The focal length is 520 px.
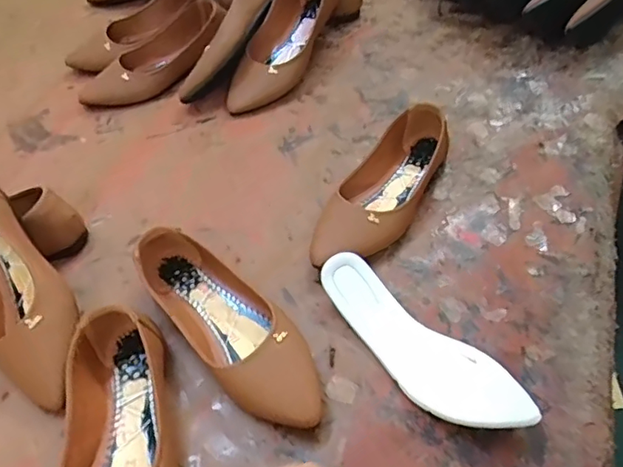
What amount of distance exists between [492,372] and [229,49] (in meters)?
0.545

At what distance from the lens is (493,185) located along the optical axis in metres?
0.615

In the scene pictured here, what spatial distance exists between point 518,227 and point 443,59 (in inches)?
12.58

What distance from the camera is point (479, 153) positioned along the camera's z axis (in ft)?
2.140

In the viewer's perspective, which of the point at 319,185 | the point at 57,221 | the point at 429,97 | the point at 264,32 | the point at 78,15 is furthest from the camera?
the point at 78,15

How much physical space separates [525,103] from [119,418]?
0.619 m

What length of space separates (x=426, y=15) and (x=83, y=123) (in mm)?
563

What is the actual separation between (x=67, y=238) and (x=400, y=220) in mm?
364

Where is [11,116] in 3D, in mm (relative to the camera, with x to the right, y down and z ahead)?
(-449, -176, 810)

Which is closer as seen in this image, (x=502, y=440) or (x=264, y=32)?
(x=502, y=440)

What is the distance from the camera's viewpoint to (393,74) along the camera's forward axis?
0.762m

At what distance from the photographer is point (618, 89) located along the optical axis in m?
0.698

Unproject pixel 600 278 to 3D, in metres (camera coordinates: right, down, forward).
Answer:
(0.296, 0.046, 0.516)

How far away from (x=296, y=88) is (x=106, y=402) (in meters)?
0.495

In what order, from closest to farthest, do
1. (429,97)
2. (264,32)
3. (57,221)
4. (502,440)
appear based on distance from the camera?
(502,440) < (57,221) < (429,97) < (264,32)

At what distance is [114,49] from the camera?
844 mm

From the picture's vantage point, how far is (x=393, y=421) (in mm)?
453

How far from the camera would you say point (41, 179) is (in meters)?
0.720

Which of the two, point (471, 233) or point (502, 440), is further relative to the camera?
point (471, 233)

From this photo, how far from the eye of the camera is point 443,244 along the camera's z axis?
575 mm

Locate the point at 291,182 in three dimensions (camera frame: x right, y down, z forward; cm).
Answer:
(-2.4, -6.3, 65.3)

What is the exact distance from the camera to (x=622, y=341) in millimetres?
1161
